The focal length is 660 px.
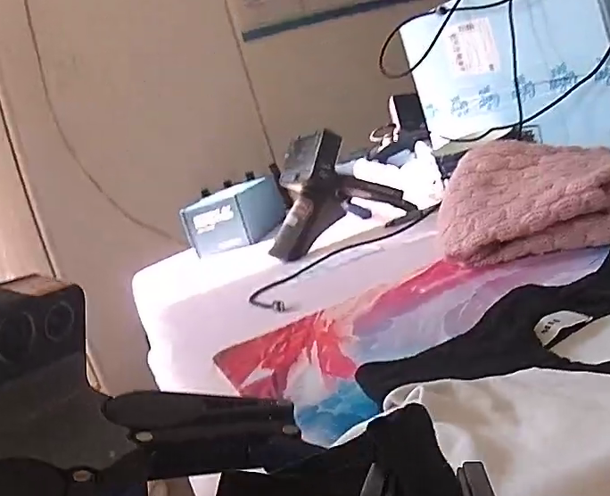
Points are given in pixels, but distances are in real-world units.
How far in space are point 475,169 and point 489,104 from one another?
30.8cm

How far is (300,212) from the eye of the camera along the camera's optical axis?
2.931 ft

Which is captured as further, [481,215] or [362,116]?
[362,116]

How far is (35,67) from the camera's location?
211.6cm

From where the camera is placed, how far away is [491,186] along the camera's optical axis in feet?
1.909

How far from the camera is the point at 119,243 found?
2.258 meters

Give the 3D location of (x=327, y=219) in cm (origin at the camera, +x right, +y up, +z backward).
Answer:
(3.0, 3.9, -90.7)

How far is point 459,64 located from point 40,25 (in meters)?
1.747

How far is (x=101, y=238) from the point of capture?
2232 millimetres

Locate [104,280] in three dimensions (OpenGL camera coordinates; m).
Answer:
(-0.699, -0.100, -2.245)

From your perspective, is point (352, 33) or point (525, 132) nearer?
point (525, 132)

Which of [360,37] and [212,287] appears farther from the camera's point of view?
[360,37]

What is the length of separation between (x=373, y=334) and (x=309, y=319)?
0.362 feet

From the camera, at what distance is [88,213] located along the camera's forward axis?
2.213 metres

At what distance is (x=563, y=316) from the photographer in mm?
377

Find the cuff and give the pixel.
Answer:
(408, 448)

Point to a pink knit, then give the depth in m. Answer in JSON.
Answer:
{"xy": [549, 199], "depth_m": 0.511}

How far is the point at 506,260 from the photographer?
1.820 feet

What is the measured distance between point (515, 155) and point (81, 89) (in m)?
1.912
